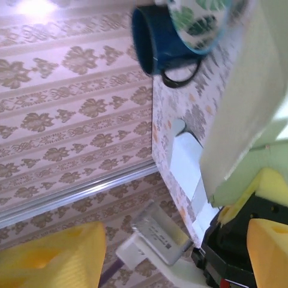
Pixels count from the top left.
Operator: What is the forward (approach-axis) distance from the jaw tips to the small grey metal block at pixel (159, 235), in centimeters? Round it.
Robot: That'd be 5 cm.
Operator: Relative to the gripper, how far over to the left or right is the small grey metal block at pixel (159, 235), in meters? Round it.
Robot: Estimate: 0.01 m to the left.
